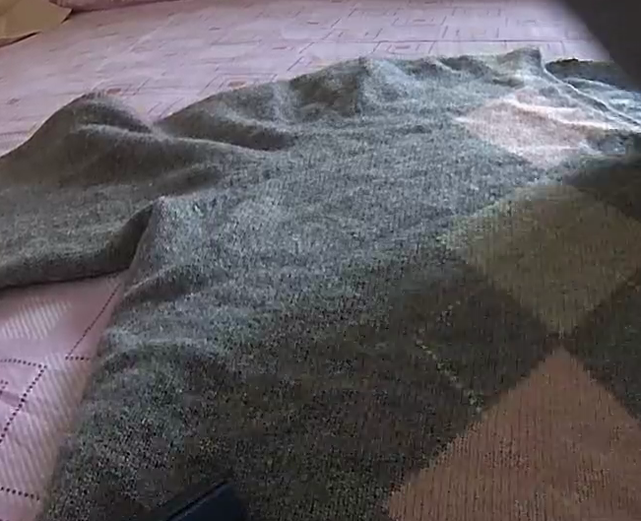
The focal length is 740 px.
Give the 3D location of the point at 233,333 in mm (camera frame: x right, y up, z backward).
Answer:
(-22, -18, -181)

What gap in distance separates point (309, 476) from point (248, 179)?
138 millimetres

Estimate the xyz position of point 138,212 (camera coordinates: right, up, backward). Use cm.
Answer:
(-5.9, 1.6, -23.2)

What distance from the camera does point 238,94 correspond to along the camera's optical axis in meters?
0.33

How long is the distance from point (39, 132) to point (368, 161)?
0.15m

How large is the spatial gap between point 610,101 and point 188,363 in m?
0.23

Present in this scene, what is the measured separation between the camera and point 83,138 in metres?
0.29

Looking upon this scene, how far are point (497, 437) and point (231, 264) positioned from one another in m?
0.10

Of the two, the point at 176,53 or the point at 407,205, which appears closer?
the point at 407,205

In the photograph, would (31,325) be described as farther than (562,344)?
Yes

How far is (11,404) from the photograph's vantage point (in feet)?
0.58

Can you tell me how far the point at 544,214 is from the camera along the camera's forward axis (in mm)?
218

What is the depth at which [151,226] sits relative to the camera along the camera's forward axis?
0.719ft

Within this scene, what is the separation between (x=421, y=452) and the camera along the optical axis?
5.60 inches

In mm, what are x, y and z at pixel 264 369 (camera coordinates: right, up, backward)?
(-13, -25, -168)

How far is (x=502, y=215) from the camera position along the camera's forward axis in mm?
219

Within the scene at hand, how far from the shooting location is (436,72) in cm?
35.0

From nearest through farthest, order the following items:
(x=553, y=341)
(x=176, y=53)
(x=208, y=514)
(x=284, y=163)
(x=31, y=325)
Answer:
(x=208, y=514) → (x=553, y=341) → (x=31, y=325) → (x=284, y=163) → (x=176, y=53)

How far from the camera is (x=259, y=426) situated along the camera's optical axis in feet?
0.50

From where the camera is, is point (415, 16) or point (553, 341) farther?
point (415, 16)

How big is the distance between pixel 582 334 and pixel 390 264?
0.06m

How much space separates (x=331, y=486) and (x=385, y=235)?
9.6 cm

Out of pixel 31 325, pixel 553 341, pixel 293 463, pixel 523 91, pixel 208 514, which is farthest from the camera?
pixel 523 91
